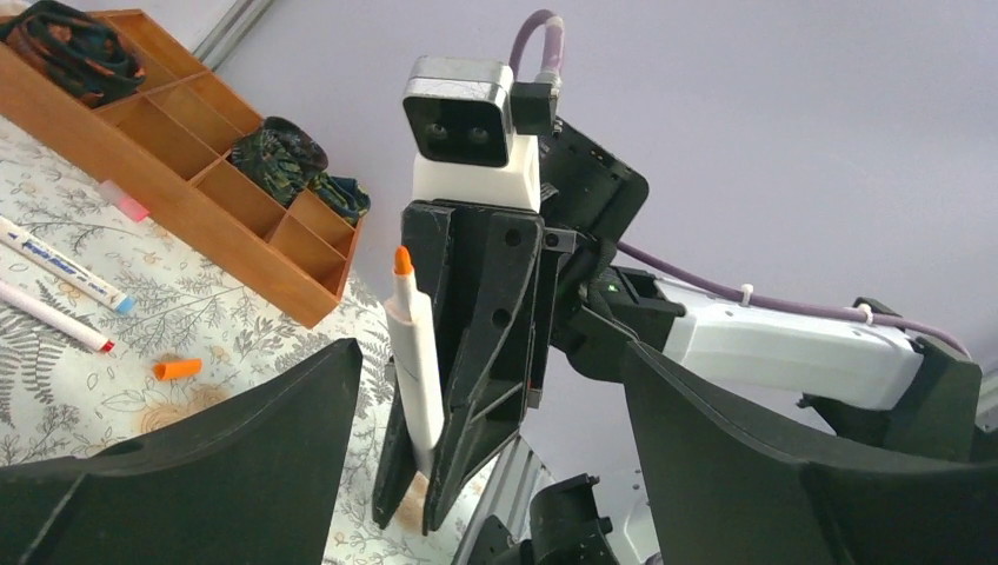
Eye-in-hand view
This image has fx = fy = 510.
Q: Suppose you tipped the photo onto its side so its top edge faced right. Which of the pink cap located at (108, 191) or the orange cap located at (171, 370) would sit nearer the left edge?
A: The orange cap.
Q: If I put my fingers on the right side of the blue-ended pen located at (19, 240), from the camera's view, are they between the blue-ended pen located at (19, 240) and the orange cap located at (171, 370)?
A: Yes.
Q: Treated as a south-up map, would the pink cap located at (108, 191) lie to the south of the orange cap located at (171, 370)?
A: Yes.
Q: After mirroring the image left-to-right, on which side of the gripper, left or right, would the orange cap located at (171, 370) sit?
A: Right.
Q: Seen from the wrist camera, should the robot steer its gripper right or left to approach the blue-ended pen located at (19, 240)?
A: Left.
